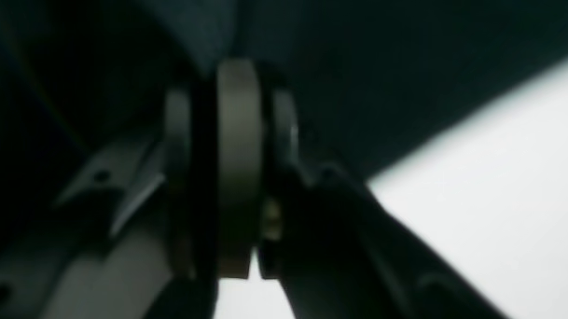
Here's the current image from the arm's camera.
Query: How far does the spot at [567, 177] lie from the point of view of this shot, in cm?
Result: 17.1 centimeters
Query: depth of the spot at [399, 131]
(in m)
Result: 0.151 meters
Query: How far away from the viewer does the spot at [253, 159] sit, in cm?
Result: 9.6 centimeters
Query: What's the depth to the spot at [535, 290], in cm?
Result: 17.8 centimeters
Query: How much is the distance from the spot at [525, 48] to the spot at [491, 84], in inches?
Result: 0.5 inches
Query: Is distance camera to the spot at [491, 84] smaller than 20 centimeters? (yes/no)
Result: yes
